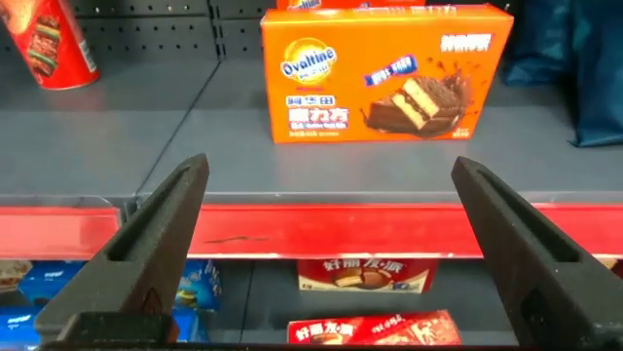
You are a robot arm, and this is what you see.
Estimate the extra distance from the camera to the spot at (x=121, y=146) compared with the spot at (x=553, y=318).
About 212 millimeters.
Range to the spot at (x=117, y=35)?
About 454 millimeters.
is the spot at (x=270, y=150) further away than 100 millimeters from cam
Yes.
